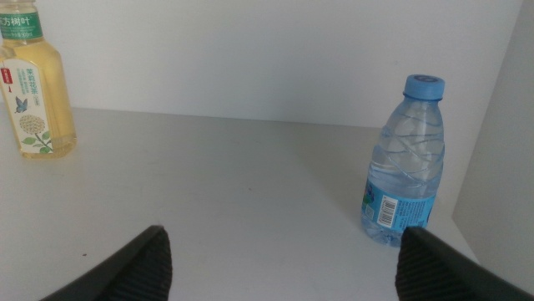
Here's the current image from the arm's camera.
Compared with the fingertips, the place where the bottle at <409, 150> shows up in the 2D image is higher.
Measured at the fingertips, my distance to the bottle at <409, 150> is 9.7 in.
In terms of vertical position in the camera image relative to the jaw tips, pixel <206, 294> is further down.
